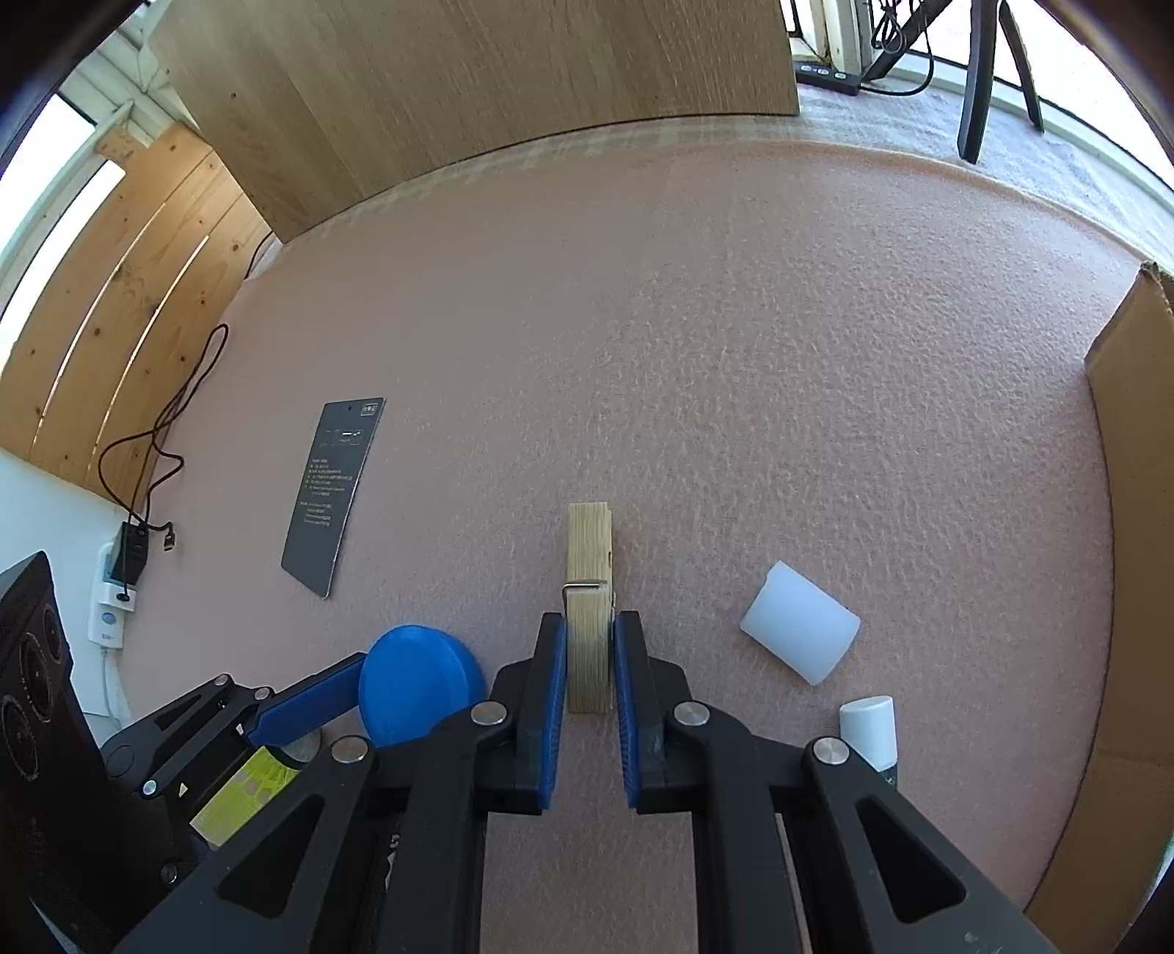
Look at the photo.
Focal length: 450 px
Input: the wooden clothespin at (589, 610), width
Report lengths in metres.
Output: 0.014 m.
Input: The wooden clothespin at (589, 610): how long (metres)?
Output: 0.063 m.
Input: How much distance separates the camera from the white cylinder at (800, 622) (metres)?
Output: 0.105 m.
Input: I want to know how far the small white-capped tube at (870, 731) is from the white cylinder at (800, 622). Report lengths in metres.
Output: 0.036 m.
